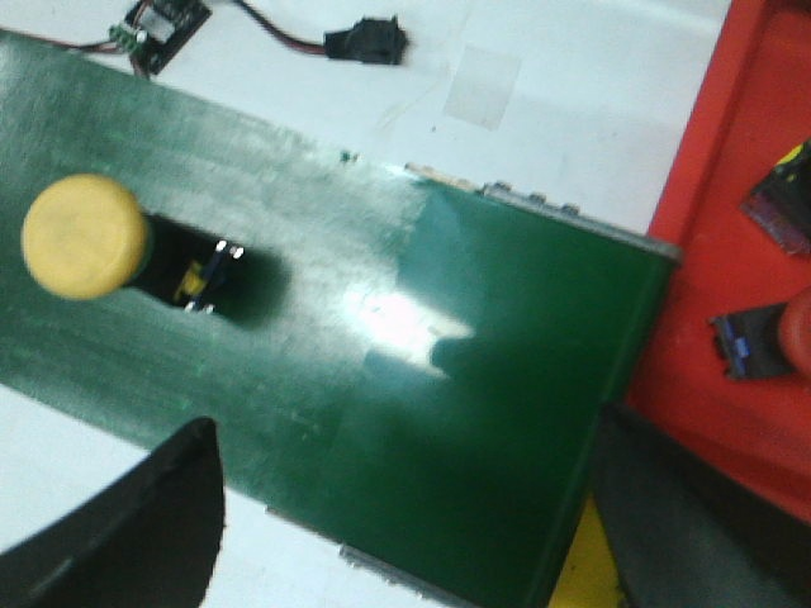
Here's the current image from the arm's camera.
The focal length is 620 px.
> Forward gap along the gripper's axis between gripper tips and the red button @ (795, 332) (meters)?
0.103 meters
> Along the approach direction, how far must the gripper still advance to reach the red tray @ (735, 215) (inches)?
7.6 inches
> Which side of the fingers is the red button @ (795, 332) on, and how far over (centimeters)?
Right: 13.3 centimeters
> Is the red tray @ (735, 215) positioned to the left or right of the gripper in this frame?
Right
